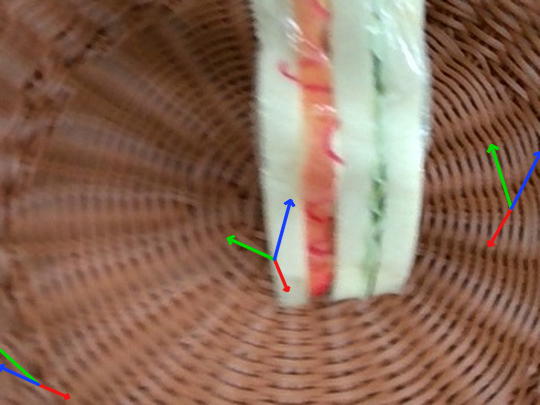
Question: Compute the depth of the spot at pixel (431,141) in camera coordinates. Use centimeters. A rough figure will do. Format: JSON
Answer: {"answer_cm": 25}

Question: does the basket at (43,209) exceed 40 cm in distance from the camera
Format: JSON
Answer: {"answer": false}

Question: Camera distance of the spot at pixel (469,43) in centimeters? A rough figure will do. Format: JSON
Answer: {"answer_cm": 26}

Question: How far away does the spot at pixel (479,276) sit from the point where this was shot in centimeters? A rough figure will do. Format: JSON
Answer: {"answer_cm": 24}

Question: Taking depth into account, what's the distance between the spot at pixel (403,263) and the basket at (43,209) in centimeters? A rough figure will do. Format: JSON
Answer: {"answer_cm": 14}

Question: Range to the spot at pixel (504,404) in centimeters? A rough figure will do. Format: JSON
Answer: {"answer_cm": 23}

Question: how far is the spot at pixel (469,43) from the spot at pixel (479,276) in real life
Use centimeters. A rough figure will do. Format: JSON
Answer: {"answer_cm": 10}

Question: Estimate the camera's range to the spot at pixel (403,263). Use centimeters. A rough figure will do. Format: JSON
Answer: {"answer_cm": 20}

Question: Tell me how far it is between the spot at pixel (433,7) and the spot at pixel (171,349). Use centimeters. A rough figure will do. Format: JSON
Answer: {"answer_cm": 18}

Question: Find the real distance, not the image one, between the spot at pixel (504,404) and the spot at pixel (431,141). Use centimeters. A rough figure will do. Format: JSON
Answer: {"answer_cm": 10}

